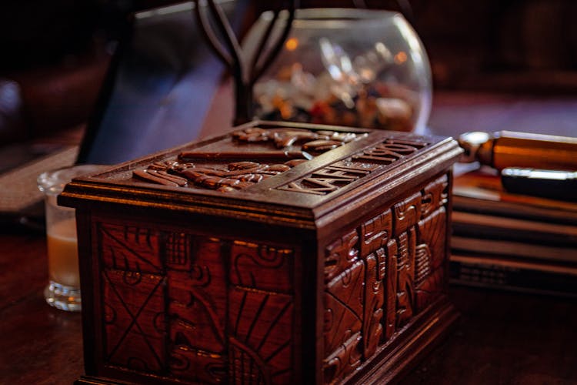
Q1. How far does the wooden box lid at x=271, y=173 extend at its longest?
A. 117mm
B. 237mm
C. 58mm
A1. B.

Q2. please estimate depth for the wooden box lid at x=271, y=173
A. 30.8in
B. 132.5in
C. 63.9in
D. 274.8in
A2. A.

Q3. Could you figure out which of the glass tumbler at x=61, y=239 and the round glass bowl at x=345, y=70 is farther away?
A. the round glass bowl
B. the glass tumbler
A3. A.

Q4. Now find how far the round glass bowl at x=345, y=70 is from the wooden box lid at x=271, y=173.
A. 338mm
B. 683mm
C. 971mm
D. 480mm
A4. B.

